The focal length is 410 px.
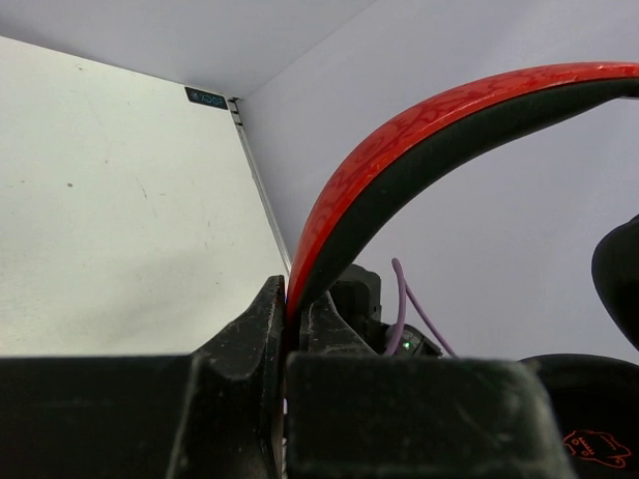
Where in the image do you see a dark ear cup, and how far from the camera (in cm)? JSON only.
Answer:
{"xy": [597, 425], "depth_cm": 13.8}

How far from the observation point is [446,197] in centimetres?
74.5

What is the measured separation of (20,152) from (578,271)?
0.82 meters

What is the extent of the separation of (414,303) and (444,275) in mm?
78

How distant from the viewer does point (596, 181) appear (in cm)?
62.6

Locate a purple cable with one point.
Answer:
[402,301]

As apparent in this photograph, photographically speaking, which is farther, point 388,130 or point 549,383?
point 549,383

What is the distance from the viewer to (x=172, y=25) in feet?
2.10

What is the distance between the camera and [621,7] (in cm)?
59.0

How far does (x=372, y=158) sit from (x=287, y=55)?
820 mm

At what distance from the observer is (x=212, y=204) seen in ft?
2.46

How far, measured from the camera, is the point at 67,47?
60.3 centimetres

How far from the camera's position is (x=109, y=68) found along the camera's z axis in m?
0.66

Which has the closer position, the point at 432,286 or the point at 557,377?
the point at 557,377

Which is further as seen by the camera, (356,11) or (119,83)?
(356,11)

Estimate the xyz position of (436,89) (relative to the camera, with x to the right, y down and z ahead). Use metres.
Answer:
(0.210, -0.269, 0.732)

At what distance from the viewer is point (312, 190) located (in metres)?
0.89

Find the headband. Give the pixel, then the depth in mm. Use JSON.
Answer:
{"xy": [426, 135], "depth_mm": 99}

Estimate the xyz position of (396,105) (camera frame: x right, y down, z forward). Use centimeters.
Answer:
(14.5, -25.4, 77.2)

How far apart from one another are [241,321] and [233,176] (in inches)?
29.70
